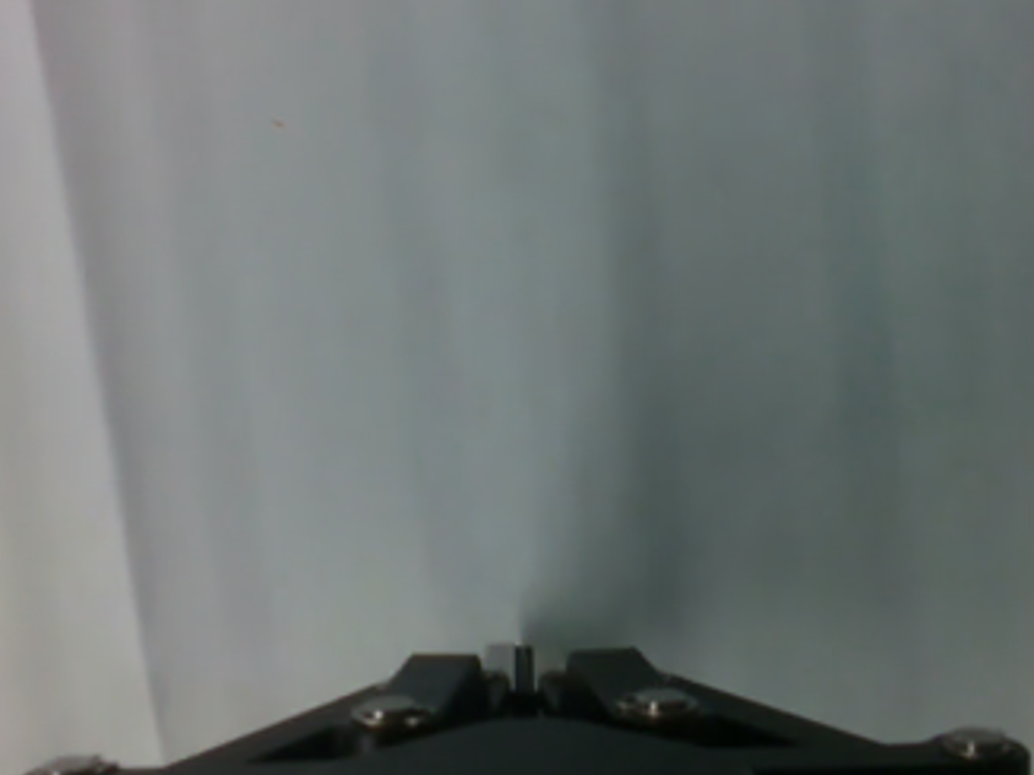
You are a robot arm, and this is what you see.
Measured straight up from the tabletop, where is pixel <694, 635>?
0.0 cm
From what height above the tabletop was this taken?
26.0 cm
